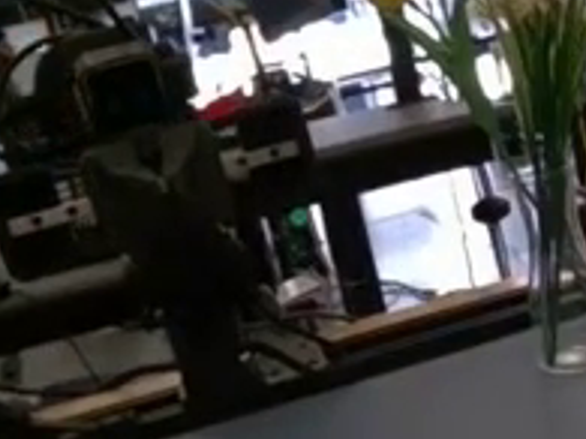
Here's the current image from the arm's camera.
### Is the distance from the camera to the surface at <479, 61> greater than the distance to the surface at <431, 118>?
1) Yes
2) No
2

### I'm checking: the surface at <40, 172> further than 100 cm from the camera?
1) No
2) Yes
1

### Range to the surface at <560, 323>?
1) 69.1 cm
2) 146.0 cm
1

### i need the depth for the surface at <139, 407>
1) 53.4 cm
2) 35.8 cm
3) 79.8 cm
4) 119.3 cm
3

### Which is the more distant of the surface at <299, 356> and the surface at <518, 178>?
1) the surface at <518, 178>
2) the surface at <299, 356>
2

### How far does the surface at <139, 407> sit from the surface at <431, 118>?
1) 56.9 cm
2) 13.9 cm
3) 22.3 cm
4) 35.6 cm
1

